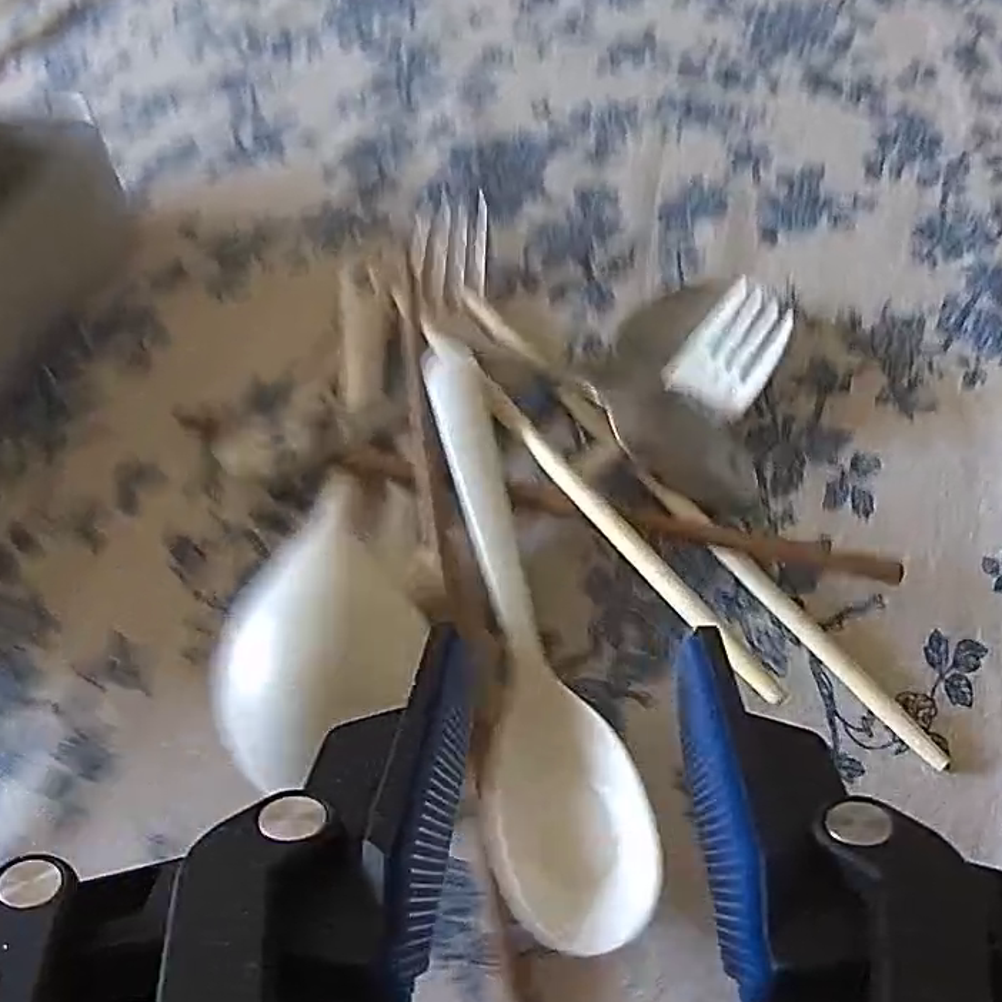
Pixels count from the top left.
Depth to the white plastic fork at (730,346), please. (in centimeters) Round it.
24 cm
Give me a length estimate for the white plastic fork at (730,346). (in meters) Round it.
0.04 m
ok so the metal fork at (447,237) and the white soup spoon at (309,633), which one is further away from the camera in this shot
the metal fork
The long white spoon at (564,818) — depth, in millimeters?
167 mm
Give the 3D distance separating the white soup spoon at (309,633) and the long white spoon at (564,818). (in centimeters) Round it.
7 cm
